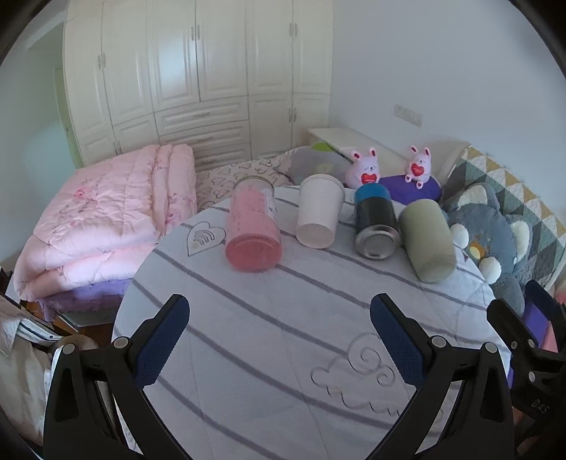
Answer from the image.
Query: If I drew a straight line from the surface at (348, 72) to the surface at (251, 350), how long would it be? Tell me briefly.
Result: approx 196.8 cm
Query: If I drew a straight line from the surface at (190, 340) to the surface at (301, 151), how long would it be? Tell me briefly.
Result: approx 128.2 cm
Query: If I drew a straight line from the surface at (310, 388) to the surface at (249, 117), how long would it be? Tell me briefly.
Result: approx 190.3 cm
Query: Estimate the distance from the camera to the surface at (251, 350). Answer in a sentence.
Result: I'd say 19.3 cm.
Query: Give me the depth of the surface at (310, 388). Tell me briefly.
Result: 16.4 cm, roughly.
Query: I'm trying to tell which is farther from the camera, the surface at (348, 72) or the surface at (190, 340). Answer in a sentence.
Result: The surface at (348, 72) is further.
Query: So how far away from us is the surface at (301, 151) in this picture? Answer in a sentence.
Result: That's 129.2 cm.
